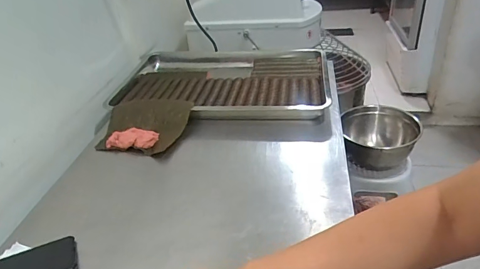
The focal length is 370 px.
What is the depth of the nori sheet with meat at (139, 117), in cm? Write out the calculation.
Edge pixels: (95, 148), (192, 104)
Actual size ≈ 26.3 cm
Size in pixels = √((192 - 95)² + (148 - 104)²) = 107 px
Distance from the camera = focal length · actual size / size in pixels = 370 · 26.3 / 107 = 90.9 cm
